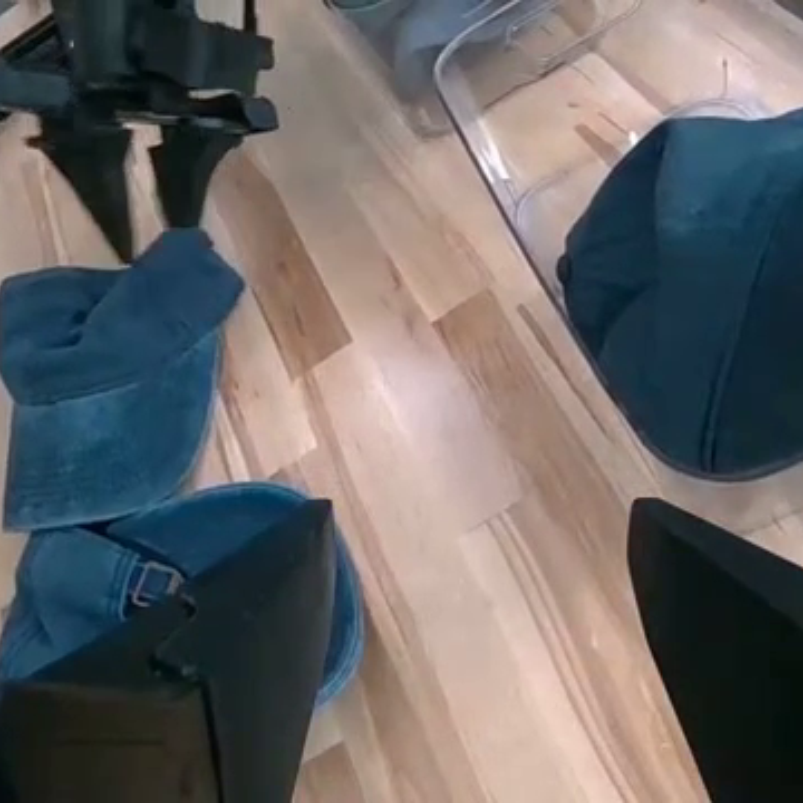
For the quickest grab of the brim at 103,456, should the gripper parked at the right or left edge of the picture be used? left
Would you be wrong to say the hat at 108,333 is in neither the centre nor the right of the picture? no
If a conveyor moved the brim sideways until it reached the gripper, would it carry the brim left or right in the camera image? right
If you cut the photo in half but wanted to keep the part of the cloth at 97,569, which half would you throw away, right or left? right
